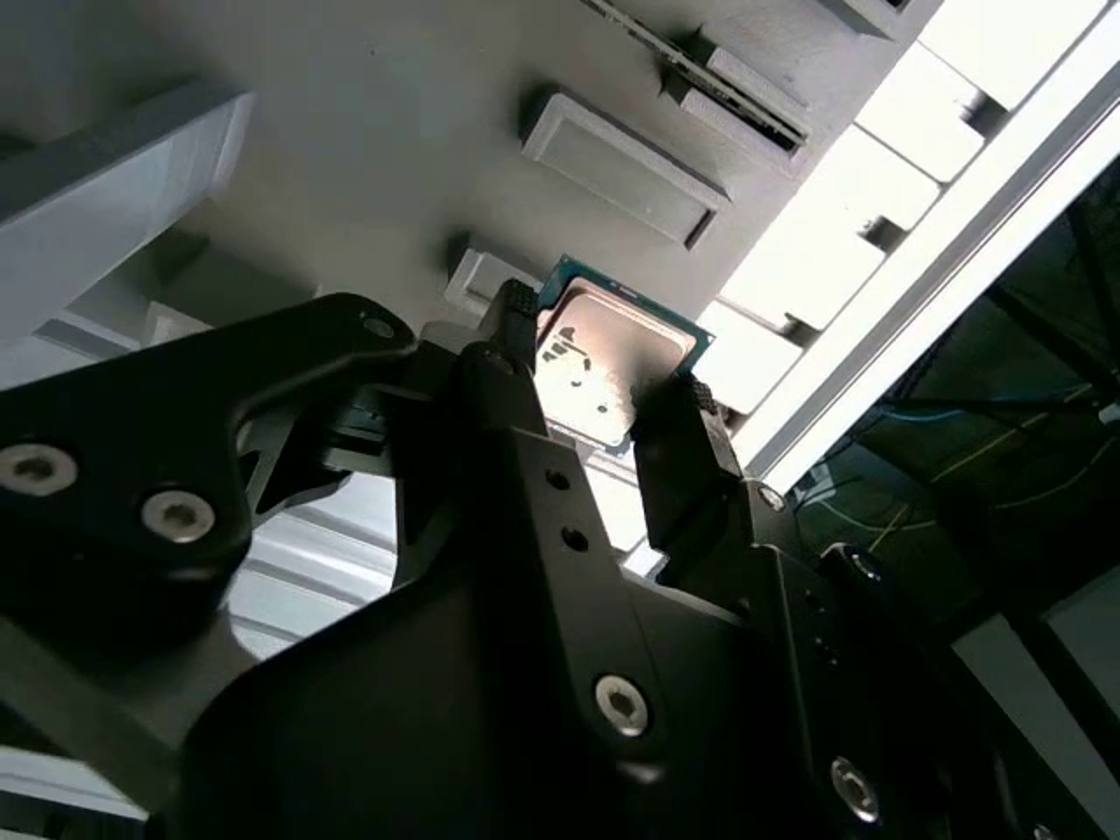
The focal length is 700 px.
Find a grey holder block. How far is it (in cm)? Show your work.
Pixel: (581, 144)
Edges: (537, 119), (712, 220)
Size in the image = sqrt((712 - 537)**2 + (220 - 119)**2) = 202 px
Physical size ~ 5.5 cm
Distance = focal length * physical size / size in the image = 700 * 5.5 / 202 = 19.1 cm
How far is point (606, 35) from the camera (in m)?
0.17
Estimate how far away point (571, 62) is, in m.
0.18
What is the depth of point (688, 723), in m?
0.07
